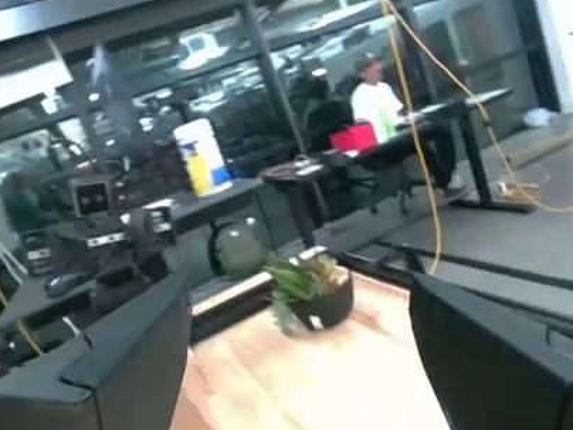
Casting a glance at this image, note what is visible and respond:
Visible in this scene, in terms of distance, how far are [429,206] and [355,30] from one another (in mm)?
1603

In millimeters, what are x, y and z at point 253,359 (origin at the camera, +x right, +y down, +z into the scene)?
(-47, 200, 636)

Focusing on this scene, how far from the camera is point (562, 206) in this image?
3.005 metres

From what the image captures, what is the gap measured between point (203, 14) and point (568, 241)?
2.901 m

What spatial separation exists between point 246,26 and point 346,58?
88.3 cm

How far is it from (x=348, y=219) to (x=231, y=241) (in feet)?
4.436

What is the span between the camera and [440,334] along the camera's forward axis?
0.093 metres

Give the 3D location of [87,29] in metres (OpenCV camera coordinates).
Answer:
(-1.463, -1.361, 3.268)

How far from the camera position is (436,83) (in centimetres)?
414.1

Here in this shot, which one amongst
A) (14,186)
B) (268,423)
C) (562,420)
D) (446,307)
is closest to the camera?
(562,420)

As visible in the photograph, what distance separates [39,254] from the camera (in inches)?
20.51

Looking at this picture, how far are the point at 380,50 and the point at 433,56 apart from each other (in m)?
0.545

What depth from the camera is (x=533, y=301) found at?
218.6cm

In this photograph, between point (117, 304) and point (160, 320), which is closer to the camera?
point (160, 320)

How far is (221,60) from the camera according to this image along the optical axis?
11.745 ft

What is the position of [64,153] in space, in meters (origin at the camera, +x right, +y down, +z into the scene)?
(-1.671, -0.458, 3.353)

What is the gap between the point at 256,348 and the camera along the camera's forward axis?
0.665 metres

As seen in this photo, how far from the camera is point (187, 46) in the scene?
11.449 feet

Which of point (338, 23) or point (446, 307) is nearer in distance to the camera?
point (446, 307)

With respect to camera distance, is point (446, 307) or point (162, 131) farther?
point (162, 131)

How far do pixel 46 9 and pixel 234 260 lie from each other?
7.539 ft

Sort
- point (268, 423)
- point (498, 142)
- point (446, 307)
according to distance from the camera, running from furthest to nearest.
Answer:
point (498, 142)
point (268, 423)
point (446, 307)

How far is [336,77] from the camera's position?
3.869 m
